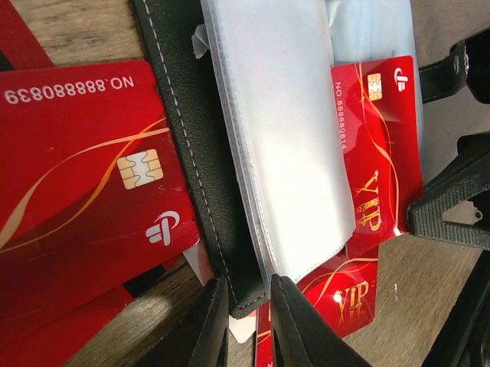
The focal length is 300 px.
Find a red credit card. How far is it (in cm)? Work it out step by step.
Location: (96, 212)
Edge pixels: (79, 67), (100, 294)
Apparent size = sqrt((100 - 79)^2 + (294 - 67)^2) = 228 px
Physical size ≈ 5.5 cm
Depth = focal length * physical size / apparent size = 300 * 5.5 / 228 = 7.2 cm
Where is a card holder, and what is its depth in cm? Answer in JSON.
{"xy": [169, 22], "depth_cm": 8.0}
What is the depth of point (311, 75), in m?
0.104
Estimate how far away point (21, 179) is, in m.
0.063
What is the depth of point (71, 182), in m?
0.069
